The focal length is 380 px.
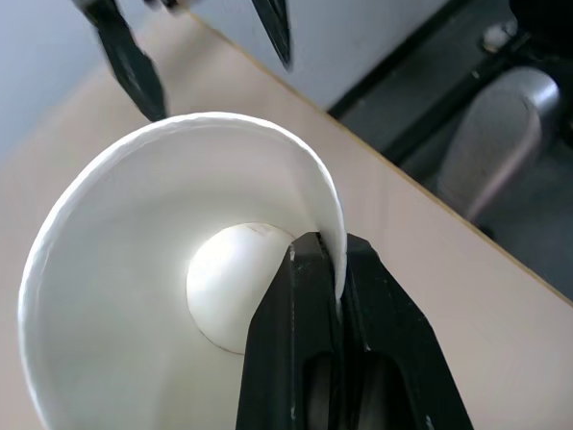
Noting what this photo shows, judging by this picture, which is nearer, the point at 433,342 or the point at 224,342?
the point at 433,342

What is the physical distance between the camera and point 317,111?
36.8 centimetres

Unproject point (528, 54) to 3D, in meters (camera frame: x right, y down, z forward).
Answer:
(0.558, -0.372, 0.870)

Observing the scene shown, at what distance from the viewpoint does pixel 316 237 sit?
0.264 feet

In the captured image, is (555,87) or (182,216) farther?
(555,87)

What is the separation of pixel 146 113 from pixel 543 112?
0.398m

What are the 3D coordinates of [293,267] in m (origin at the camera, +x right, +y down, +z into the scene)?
(0.001, 0.010, 0.071)

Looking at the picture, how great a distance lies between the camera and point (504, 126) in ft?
1.397

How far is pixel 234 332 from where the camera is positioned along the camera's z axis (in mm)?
122

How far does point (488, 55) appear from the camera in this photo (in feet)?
3.161

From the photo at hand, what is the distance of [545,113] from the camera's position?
0.396m

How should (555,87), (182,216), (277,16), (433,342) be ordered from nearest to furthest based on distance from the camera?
(433,342), (182,216), (277,16), (555,87)

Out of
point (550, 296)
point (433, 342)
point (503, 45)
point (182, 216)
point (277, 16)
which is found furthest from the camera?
point (503, 45)

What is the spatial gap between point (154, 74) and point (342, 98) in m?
0.854

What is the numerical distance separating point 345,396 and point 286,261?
0.026m

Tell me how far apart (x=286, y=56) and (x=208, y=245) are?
102 mm

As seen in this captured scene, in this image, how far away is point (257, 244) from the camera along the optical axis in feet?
0.412

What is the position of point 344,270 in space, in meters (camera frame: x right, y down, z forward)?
(0.011, 0.010, 0.071)

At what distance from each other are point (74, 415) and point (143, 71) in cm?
19.0

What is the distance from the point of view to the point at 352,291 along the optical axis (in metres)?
0.067

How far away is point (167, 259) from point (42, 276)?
53 mm

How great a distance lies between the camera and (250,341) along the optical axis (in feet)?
0.205
